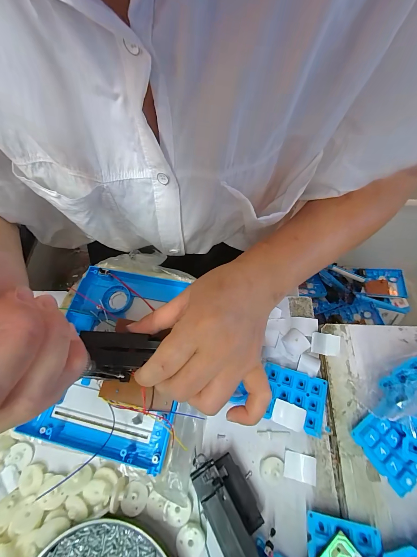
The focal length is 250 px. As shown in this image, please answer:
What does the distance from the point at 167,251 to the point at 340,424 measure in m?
0.24

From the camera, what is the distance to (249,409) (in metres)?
0.18

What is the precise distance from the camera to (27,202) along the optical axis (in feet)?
0.90

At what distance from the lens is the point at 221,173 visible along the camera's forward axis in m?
0.20

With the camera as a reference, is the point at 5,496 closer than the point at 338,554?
No

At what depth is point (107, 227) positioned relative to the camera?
267 millimetres

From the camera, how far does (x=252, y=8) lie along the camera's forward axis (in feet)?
0.45

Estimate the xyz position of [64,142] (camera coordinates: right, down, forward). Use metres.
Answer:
(-0.111, -0.104, 0.189)

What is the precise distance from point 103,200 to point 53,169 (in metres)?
0.06

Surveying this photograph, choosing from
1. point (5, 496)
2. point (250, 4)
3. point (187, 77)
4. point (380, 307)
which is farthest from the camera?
point (380, 307)

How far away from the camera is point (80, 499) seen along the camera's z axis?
0.21m

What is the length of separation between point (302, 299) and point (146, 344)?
0.19 m

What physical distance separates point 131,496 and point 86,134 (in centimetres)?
30.5

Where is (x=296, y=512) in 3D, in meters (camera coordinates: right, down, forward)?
(0.075, 0.198, 0.208)

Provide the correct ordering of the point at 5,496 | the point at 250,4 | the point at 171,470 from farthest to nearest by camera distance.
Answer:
1. the point at 5,496
2. the point at 171,470
3. the point at 250,4

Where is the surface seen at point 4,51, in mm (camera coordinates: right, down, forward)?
(-129, -143, 155)

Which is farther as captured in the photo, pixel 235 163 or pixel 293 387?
pixel 293 387

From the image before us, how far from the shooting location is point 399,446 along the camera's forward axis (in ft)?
0.67

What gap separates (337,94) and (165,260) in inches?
8.60

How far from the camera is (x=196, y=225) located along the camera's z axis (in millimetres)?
255

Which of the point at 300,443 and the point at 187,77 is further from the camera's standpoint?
the point at 300,443

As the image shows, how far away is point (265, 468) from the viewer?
0.22 metres

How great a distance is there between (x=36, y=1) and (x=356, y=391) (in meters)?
0.36
